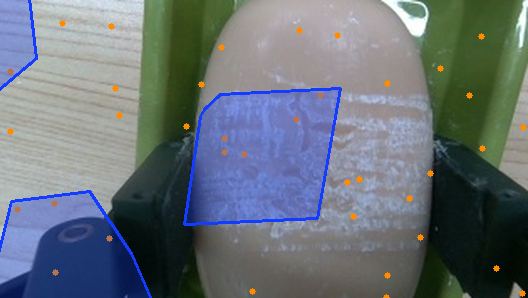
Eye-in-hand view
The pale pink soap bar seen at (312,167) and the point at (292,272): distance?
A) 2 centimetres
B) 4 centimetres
A) 2 centimetres
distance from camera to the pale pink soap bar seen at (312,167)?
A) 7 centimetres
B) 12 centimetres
A) 7 centimetres
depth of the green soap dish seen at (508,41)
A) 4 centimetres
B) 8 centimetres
B) 8 centimetres
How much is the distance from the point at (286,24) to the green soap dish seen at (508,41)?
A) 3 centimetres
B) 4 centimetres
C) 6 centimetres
C) 6 centimetres
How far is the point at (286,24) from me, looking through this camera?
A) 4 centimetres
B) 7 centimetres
B) 7 centimetres
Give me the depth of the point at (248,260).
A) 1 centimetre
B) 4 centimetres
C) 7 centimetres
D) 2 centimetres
C) 7 centimetres
